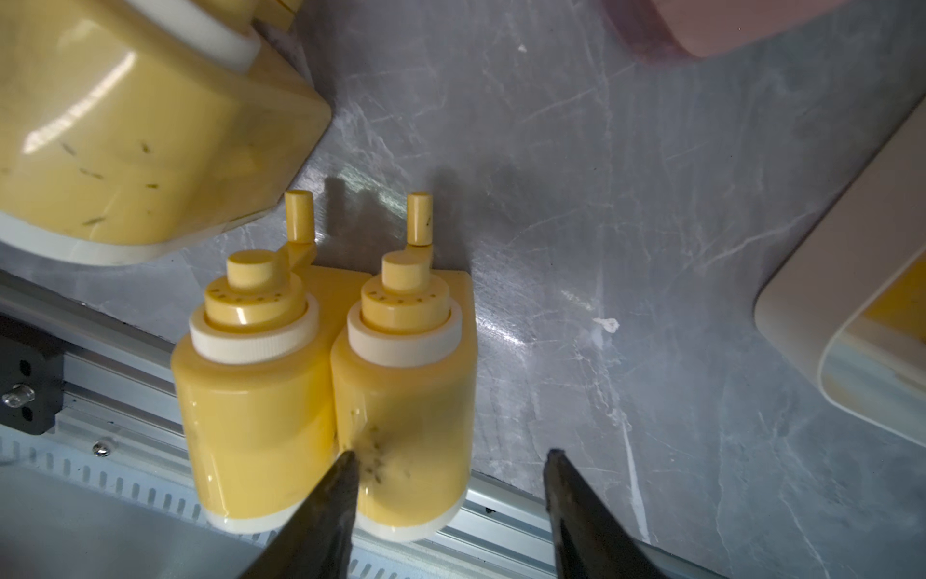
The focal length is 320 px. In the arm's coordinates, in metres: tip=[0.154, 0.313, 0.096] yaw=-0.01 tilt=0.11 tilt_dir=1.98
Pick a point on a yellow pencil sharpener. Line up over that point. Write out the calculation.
Yellow pencil sharpener: at (406, 392)
Going straight down, the gripper lands at: (455, 459)
Offset right in the picture ≈ -0.013 m
Offset up in the picture ≈ 0.026 m
Picture right, in the arm's axes = (cos(yaw), sin(yaw)) = (cos(-0.01), sin(-0.01)) = (1.000, -0.010)
Picture up, in the arm's axes = (-sin(yaw), cos(yaw)) = (0.010, 1.000)
Move = offset right × picture right + offset up × picture up = -0.013 × (1.000, -0.010) + 0.026 × (0.010, 1.000) = (-0.013, 0.026) m
New position = tip + move = (0.154, 0.313) + (-0.013, 0.026) = (0.141, 0.339) m
Distance to move = √((-0.013)² + 0.026²) = 0.029 m
Already lined up (within 0.02 m)? 0.029 ≥ 0.02, so no
